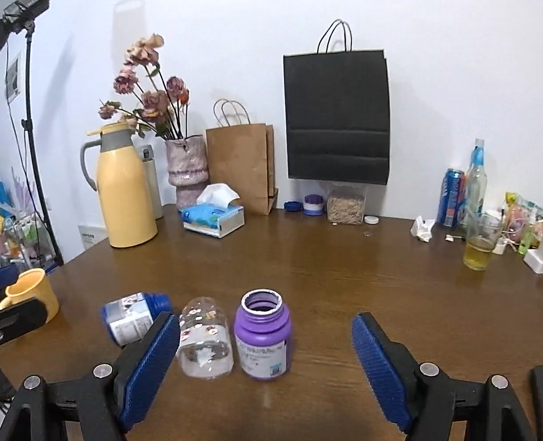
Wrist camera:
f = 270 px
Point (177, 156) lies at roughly 30.4 inches from the camera.
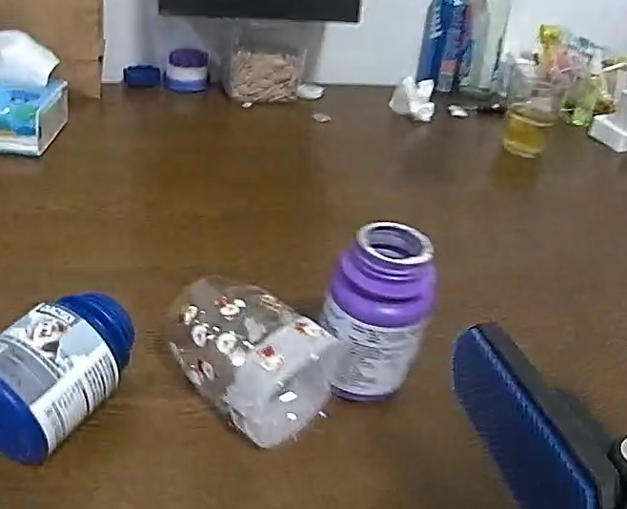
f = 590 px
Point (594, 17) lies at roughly 38.2 inches from the camera.
